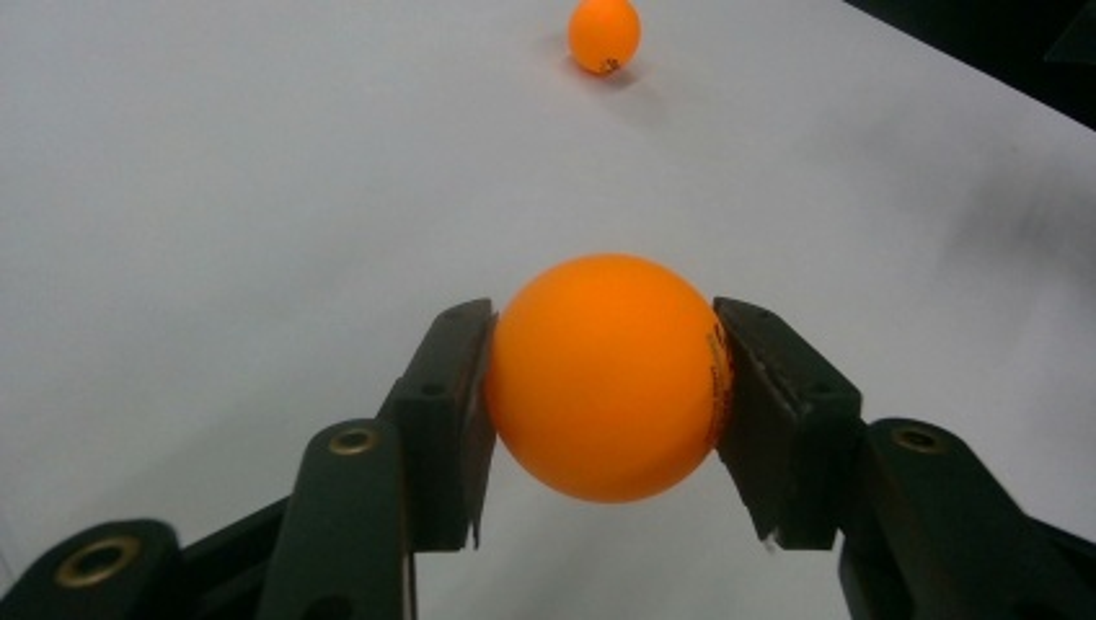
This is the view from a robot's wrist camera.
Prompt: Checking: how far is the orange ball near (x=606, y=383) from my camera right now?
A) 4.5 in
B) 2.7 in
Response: B) 2.7 in

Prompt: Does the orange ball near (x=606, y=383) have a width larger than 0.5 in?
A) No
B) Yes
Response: B) Yes

